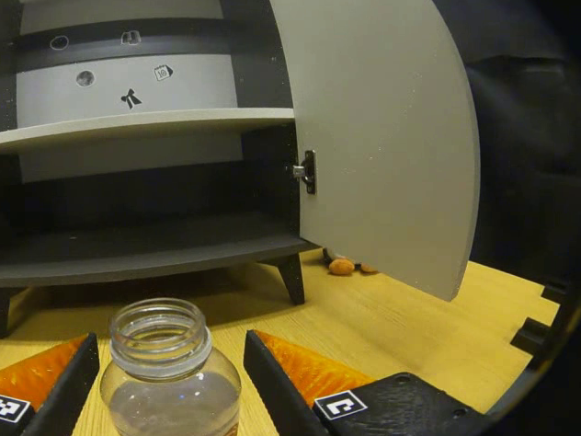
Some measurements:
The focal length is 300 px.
farther from camera: the point at (257,77) than the grey two-door cabinet at (135,120)? Answer yes or no.
yes
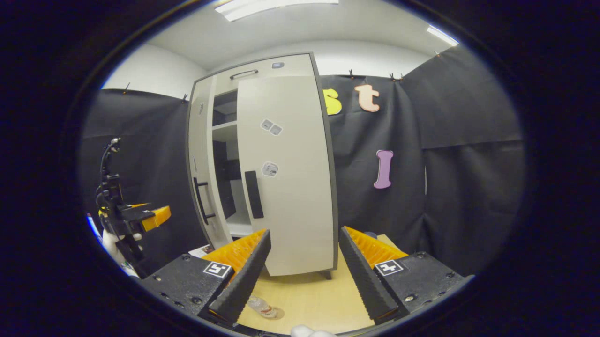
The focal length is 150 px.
farther from camera: the point at (325,213) than the point at (361,126)? Answer yes or no.
no
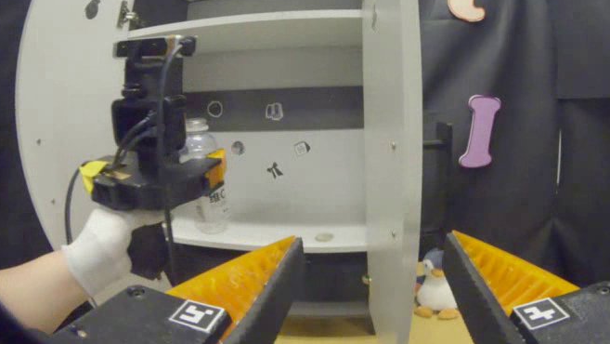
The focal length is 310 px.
farther from camera: the point at (291,69) than the point at (486,65)? Answer yes or no.
no
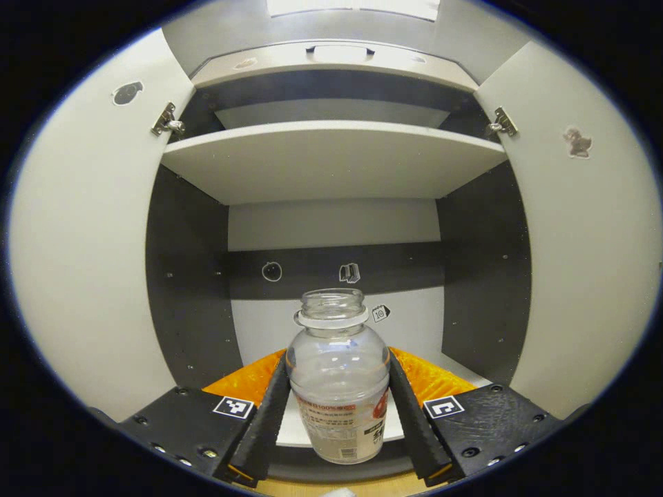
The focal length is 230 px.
farther from camera: the point at (225,112) than the point at (236,251)? Answer yes or no.
no
